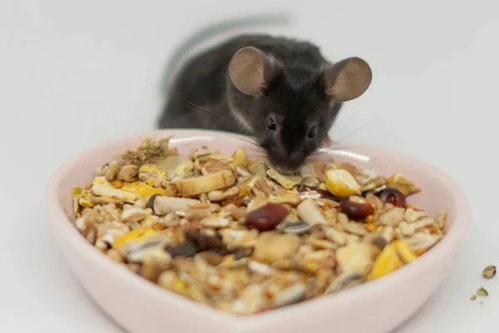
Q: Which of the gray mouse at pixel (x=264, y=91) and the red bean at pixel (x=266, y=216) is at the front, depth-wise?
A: Closer: the red bean
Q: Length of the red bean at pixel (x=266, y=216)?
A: It's about 1.1 cm long.
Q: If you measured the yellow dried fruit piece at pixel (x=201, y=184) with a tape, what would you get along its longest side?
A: Around 1.9 cm long.
